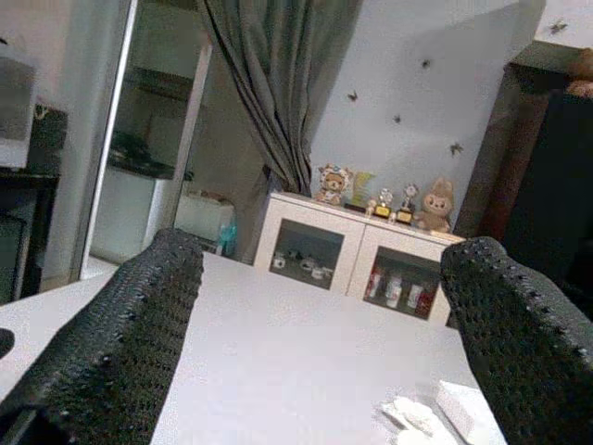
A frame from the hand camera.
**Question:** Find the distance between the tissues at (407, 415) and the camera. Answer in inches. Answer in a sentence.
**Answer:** The estimated depth of the tissues at (407, 415) from the camera is 19.3 inches.

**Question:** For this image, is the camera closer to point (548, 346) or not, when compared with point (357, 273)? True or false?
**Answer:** true

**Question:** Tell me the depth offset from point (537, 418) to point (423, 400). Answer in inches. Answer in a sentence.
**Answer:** The depth of point (423, 400) exceeds that of point (537, 418) by 19.0 inches.

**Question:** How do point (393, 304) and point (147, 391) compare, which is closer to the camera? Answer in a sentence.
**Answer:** Of point (147, 391) and point (393, 304), the one nearer the lens is point (147, 391).

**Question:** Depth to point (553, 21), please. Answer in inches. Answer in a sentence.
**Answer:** Point (553, 21) is at a depth of 48.1 inches.

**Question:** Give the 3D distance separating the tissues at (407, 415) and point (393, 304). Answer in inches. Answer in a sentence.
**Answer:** The tissues at (407, 415) and point (393, 304) sit about 34.2 inches from each other.

